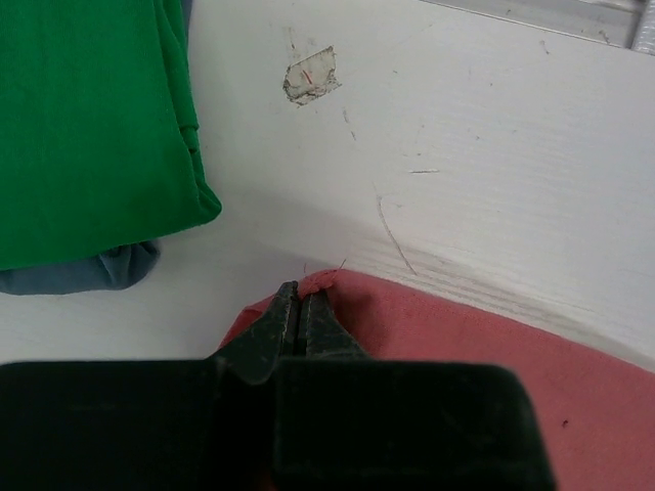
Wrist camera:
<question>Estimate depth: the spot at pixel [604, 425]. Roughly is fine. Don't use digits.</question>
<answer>seven inches</answer>
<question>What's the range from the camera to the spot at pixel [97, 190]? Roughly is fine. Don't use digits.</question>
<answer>five inches</answer>
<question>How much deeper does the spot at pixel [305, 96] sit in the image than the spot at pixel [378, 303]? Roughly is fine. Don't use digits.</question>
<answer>one inch</answer>
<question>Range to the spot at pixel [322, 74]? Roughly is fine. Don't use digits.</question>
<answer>eight inches</answer>
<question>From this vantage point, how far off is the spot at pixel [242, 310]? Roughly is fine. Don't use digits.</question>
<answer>seven inches</answer>
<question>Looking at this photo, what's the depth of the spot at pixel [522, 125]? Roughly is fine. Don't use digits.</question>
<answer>seven inches</answer>
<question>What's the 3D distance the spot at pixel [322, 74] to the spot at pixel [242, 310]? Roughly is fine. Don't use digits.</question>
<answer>five inches</answer>
